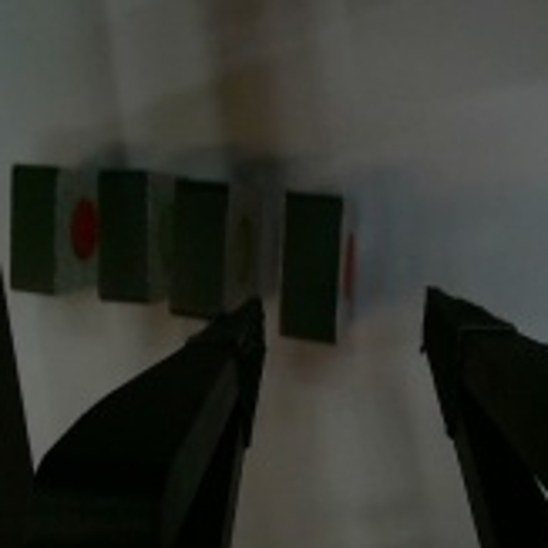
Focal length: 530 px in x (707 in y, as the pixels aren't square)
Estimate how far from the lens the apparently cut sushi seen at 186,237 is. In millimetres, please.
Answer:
175 millimetres from the camera.
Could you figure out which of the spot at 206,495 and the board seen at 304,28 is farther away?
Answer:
The board seen at 304,28 is farther.
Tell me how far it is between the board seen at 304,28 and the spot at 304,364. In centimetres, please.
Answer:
9.9 centimetres
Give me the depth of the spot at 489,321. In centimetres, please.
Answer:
The depth is 11.5 centimetres.
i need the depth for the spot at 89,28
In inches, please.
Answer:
Maybe 8.8 inches.
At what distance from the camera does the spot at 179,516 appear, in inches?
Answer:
The depth is 3.3 inches.
